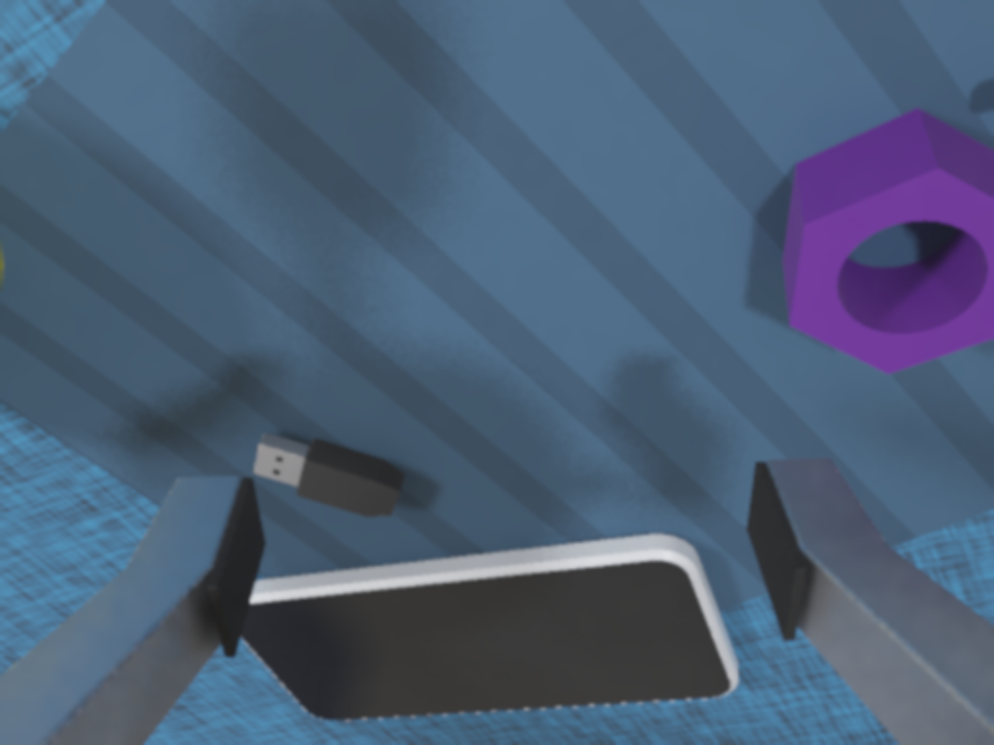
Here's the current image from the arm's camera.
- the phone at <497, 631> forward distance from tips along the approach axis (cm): 9.0
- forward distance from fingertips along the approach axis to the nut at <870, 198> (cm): 3.9
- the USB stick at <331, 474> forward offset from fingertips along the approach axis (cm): 8.5
